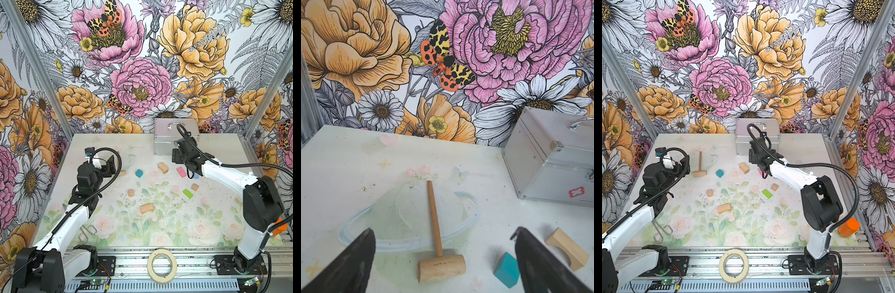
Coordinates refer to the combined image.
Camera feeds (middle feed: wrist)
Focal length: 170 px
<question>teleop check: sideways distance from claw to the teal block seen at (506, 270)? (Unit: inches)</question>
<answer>Right by 3.8 in.</answer>
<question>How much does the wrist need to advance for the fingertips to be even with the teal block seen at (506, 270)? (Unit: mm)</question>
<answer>90 mm.</answer>
